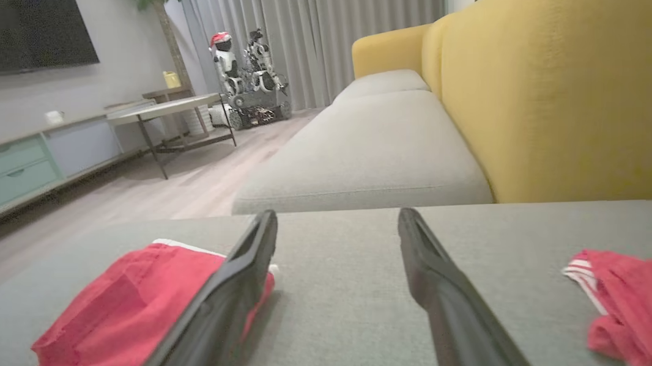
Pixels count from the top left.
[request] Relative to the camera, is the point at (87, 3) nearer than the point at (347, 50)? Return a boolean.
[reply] True
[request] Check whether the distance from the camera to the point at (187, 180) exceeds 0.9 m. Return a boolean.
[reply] True
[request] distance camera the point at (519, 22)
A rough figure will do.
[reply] I'd say 0.5 m.
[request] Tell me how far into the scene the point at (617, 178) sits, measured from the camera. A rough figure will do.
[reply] Approximately 0.4 m.
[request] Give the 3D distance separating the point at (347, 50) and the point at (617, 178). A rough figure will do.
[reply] Roughly 3.5 m in a straight line.
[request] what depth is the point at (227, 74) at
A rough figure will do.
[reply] The point at (227, 74) sits about 3.6 m away.
